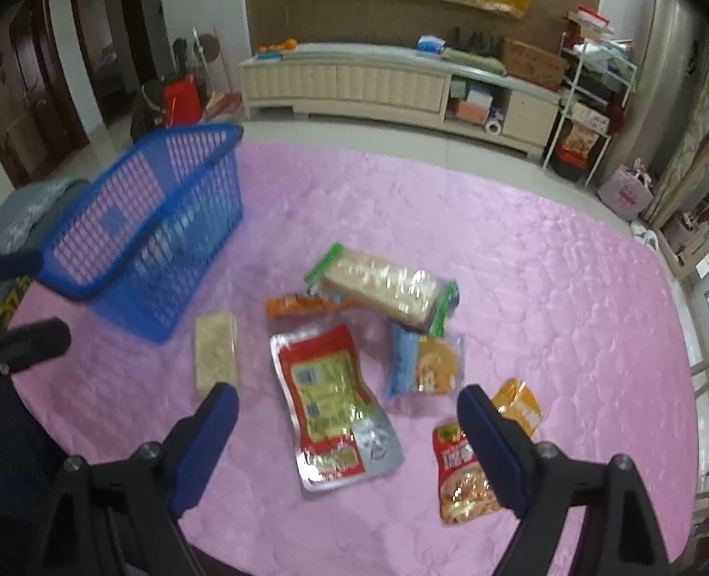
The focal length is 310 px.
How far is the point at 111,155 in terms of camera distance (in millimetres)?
1427

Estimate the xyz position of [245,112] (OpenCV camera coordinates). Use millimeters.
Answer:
(-647, -1069, 1549)

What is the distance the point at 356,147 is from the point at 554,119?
100.0 centimetres

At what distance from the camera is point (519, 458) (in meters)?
0.064

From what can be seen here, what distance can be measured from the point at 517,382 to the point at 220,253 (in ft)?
1.137

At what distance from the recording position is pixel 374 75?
47.13 inches

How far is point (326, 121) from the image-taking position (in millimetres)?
1425

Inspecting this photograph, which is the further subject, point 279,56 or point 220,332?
point 279,56

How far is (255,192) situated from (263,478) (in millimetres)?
358

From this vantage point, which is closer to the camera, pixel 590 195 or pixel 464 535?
pixel 464 535

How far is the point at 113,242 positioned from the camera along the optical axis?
29.7 centimetres

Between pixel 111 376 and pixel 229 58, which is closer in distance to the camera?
pixel 111 376

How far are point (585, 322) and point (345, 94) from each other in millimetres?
1467

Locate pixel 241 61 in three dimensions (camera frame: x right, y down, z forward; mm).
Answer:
(-698, -1447, 1449)

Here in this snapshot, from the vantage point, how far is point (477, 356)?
0.881ft

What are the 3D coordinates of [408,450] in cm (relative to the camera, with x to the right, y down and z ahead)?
(4.4, 13.0, 21.9)

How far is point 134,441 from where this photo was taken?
207 millimetres

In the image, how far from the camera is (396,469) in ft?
0.688

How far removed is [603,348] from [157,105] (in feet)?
6.900

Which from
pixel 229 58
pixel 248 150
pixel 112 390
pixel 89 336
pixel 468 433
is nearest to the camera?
pixel 468 433

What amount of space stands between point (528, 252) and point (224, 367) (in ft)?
1.215

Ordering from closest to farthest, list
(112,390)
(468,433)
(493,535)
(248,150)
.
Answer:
(468,433) → (493,535) → (112,390) → (248,150)

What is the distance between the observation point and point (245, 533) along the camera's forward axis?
0.569 feet
